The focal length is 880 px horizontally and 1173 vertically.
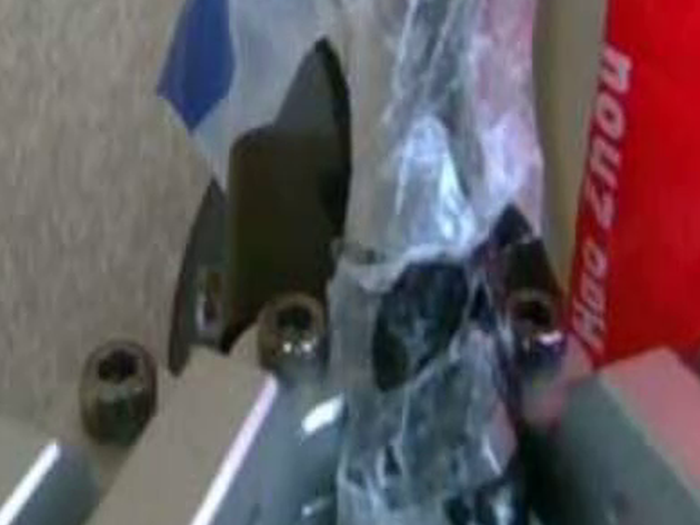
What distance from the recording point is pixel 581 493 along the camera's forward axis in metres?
0.100

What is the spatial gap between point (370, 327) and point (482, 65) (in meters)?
0.028

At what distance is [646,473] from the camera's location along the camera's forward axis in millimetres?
89

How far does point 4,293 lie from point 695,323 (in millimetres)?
306

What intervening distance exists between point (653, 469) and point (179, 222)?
0.330 metres

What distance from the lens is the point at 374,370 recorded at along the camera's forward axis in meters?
0.107

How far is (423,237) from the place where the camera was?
109 millimetres

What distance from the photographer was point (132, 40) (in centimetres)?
40.0

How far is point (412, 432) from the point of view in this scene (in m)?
0.106

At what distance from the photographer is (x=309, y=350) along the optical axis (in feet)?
0.335

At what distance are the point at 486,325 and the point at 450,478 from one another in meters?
0.014

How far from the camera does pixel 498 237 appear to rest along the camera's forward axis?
0.378 feet

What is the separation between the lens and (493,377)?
10.7 cm

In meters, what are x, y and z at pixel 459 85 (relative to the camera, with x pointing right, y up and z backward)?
(0.013, 0.016, -0.109)

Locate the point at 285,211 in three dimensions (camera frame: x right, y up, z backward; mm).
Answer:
(-9, 5, -116)

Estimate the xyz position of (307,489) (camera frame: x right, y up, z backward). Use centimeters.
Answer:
(-0.5, -1.9, -10.4)

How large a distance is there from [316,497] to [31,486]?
0.035 metres
